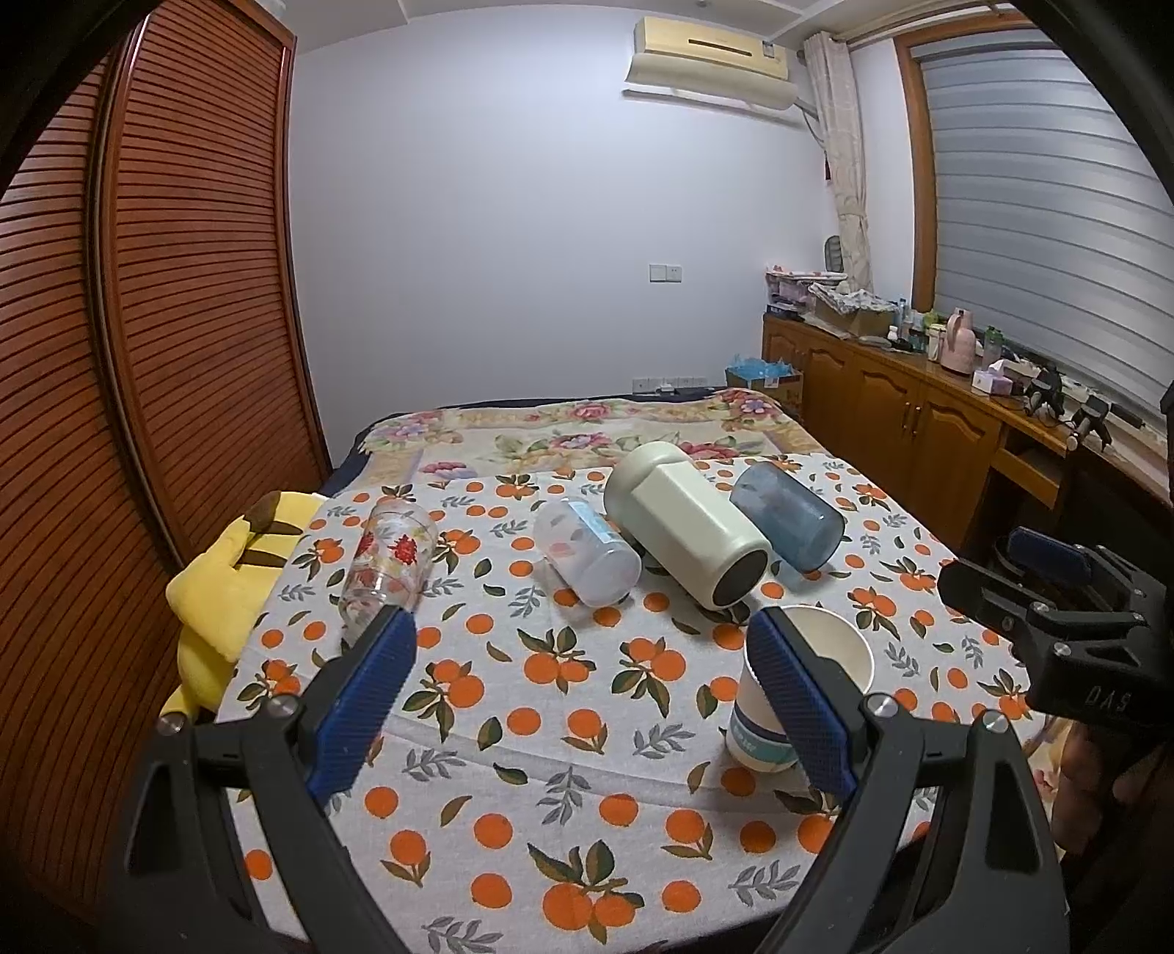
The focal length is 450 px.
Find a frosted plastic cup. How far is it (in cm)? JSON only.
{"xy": [588, 551], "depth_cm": 32.2}
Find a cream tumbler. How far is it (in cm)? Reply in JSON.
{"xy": [682, 525], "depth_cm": 32.5}
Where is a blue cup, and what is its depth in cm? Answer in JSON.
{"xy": [789, 516], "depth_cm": 35.6}
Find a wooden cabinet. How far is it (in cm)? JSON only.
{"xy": [924, 413], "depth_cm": 124.6}
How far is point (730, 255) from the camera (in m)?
2.082
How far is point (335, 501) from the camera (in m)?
0.477
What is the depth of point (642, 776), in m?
0.215
